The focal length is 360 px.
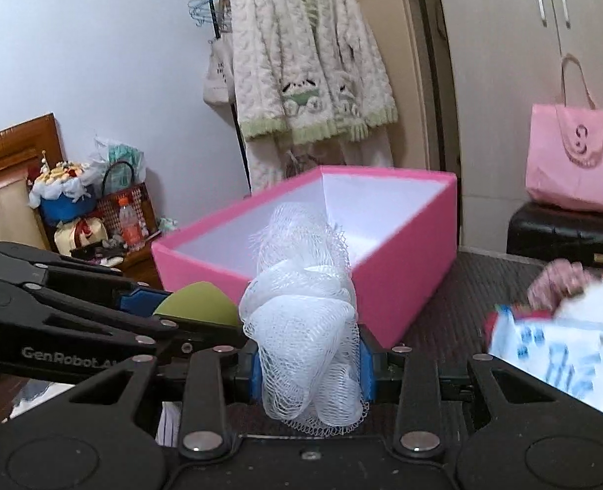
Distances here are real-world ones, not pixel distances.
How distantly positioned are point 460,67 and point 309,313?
3.636 ft

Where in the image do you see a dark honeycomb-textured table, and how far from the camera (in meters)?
(460,309), 0.350 meters

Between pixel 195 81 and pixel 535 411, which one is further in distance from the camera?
pixel 195 81

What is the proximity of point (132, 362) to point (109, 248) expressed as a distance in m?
1.18

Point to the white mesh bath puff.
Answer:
(306, 330)

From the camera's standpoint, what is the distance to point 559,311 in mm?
227

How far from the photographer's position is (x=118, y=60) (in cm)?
120.0

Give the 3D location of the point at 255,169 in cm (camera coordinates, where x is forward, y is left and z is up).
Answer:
(110.1, 14.0, 22.9)

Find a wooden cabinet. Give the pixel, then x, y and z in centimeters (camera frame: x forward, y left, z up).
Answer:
(20,147), at (100.6, 101.2, 35.6)

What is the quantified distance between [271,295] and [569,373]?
0.21 meters

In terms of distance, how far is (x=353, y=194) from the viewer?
50.7cm

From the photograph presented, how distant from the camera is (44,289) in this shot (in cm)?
12.1

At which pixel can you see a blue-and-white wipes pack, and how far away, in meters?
(573, 354), 0.191 meters

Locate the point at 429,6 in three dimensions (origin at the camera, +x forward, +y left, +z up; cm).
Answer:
(111.4, -47.2, 90.0)

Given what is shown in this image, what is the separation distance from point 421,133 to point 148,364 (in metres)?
1.32

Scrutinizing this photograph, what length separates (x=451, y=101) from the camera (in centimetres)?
117.5

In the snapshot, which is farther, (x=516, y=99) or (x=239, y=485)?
(x=516, y=99)

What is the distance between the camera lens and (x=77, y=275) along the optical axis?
170 mm

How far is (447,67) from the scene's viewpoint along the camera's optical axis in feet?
3.75

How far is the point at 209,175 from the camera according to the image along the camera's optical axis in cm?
159.3

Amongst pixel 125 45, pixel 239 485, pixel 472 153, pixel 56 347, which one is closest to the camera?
pixel 239 485
